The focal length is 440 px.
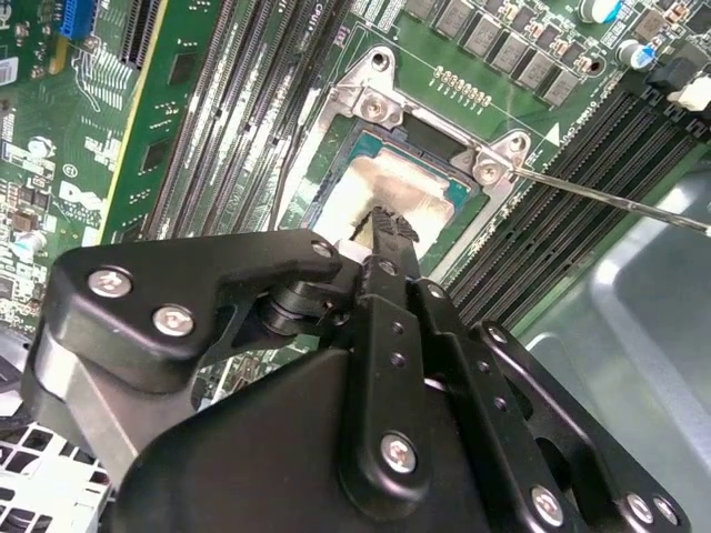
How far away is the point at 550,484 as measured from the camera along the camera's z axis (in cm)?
7.1

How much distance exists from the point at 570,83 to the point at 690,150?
0.173ft

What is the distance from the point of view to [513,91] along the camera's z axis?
144mm

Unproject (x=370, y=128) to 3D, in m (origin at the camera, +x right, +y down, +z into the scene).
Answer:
(0.006, -0.046, 0.149)

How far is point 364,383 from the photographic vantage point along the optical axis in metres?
0.072

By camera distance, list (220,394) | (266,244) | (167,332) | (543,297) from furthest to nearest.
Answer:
(220,394) > (543,297) > (266,244) > (167,332)

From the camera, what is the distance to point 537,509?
0.064 meters

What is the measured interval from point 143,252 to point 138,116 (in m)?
0.059

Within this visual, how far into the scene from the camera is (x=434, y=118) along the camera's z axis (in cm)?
14.6

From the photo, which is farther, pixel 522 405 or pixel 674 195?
pixel 674 195

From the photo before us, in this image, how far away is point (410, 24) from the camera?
0.133 meters

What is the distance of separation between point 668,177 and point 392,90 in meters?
0.106

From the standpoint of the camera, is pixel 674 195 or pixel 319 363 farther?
pixel 674 195

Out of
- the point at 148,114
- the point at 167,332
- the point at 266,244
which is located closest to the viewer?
the point at 167,332

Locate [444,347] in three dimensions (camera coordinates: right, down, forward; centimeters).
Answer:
(2.1, 1.9, 10.0)

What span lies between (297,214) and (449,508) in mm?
123

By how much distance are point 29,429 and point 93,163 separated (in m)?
0.172

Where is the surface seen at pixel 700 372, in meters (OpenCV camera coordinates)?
(0.106, 0.033, 0.133)

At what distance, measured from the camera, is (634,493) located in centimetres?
8.3

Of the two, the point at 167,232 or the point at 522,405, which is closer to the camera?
the point at 522,405

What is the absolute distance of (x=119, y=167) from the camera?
12.5cm

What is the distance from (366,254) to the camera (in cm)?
14.3

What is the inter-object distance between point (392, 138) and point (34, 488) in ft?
0.810
